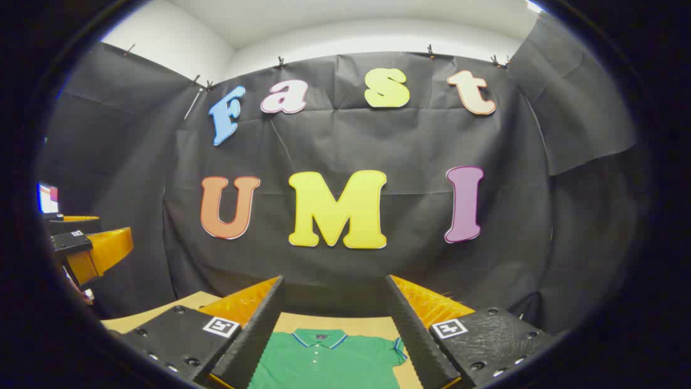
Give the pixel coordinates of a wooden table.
(336, 322)
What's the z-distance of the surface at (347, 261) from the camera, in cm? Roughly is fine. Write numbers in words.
sixty-eight centimetres
